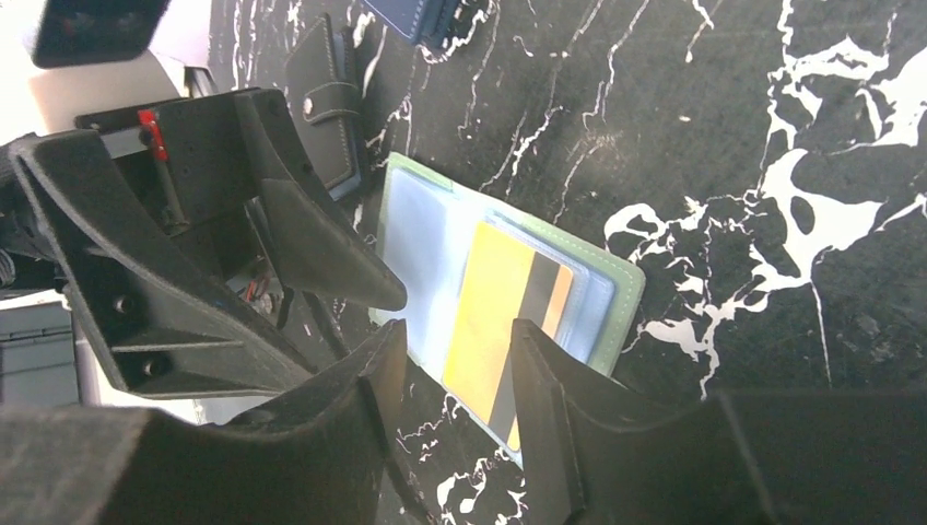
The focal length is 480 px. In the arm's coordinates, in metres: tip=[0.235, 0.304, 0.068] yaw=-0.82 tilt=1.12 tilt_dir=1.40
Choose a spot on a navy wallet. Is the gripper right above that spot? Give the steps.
Navy wallet: at (323, 92)
Spot straight below the gripper: (555, 311)
Gap right in the image ≈ -0.161 m
Gap up in the image ≈ 0.115 m
Image right, in the arm's axes = (cos(yaw), sin(yaw)) = (cos(-0.82), sin(-0.82)) = (0.682, -0.731)
Image up, in the arm's axes = (-sin(yaw), cos(yaw)) = (0.731, 0.682)
Move = gap right × image right + gap up × image up = -0.161 × (0.682, -0.731) + 0.115 × (0.731, 0.682) = (-0.026, 0.196) m
New position = tip + move = (0.235, 0.304) + (-0.026, 0.196) = (0.209, 0.500) m
Distance to move = √((-0.026)² + 0.196²) = 0.198 m
Lined up (within 0.02 m)? 0.198 ≥ 0.02, so no
